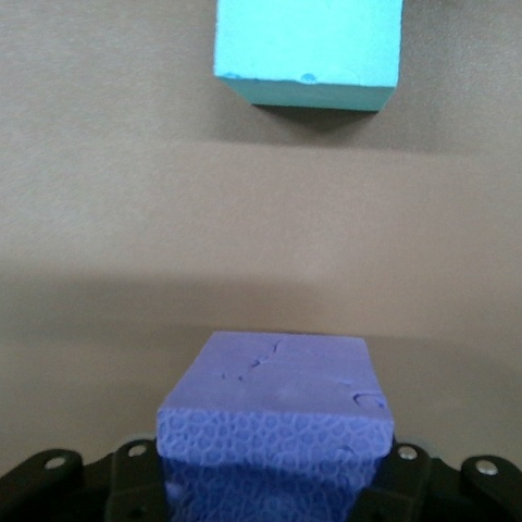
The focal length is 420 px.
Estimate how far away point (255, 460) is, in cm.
10.7
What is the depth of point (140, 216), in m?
0.210
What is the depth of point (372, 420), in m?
0.108
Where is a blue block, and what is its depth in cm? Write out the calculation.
Pixel: (298, 53)
Endpoints: (215, 55), (398, 55)
Apparent size = 398 − 215 = 183 px
Real size ≈ 5.9 cm
Depth = focal length × real size ÷ apparent size = 420 × 5.9 ÷ 183 = 13.5 cm
